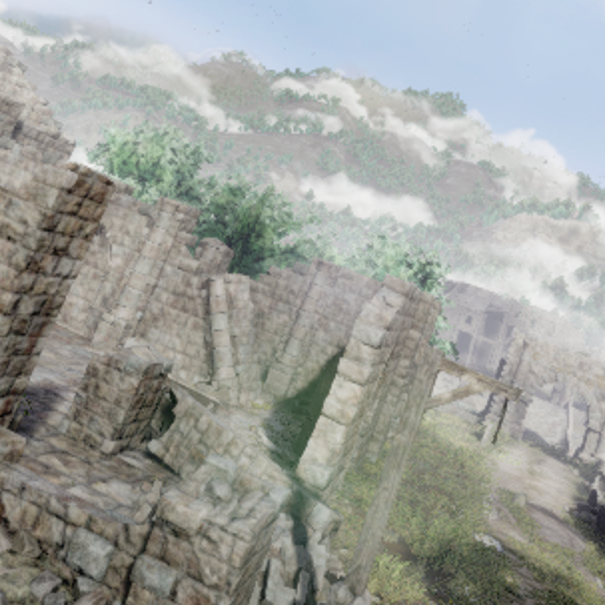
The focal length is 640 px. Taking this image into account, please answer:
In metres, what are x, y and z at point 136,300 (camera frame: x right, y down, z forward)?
(-6.16, -0.30, 25.23)

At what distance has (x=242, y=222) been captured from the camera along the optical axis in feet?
107

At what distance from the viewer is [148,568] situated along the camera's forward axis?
9.27 metres

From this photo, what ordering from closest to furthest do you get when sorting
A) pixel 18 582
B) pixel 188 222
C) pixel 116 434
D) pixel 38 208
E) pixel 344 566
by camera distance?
pixel 18 582 < pixel 38 208 < pixel 344 566 < pixel 116 434 < pixel 188 222

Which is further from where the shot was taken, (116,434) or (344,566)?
(116,434)

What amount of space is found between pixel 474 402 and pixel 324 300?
4004cm

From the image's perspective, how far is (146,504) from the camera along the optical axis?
498 inches

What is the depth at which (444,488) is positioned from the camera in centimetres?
2246

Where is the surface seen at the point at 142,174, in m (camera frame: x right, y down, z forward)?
(-10.40, -8.64, 42.26)

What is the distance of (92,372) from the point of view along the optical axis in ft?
50.0

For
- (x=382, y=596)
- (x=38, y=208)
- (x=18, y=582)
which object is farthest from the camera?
(x=382, y=596)

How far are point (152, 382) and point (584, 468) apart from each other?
27.0 meters

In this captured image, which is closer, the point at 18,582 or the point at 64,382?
the point at 18,582

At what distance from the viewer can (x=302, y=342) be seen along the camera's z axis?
28.7 meters

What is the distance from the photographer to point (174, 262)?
25375 millimetres

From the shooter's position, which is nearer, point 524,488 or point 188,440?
point 188,440

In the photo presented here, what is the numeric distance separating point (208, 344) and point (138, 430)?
29.5 feet

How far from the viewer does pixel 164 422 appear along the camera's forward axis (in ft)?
54.9

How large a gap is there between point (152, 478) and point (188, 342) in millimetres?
10444

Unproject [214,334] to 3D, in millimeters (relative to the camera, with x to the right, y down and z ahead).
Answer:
(-3095, 947, 24281)

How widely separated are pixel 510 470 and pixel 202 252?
54.6 ft

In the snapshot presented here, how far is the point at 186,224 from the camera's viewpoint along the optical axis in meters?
25.7

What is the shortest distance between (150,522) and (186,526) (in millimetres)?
3645
